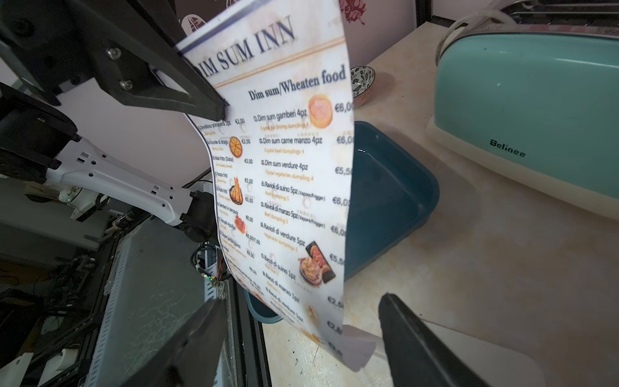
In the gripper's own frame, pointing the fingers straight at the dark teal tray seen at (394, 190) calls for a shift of 17 centimetres to the right and 10 centimetres down.
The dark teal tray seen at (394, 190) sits 36 centimetres from the gripper's fingertips.
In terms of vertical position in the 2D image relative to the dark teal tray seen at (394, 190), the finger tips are further down.
